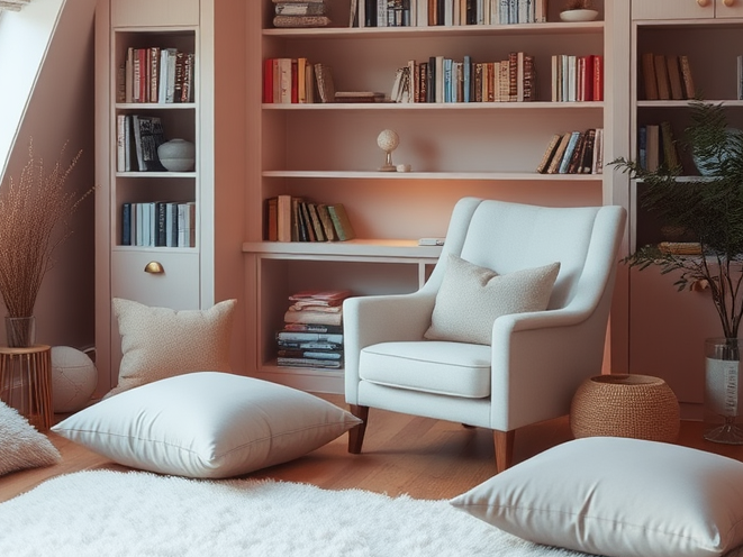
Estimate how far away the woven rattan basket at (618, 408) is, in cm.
422.3
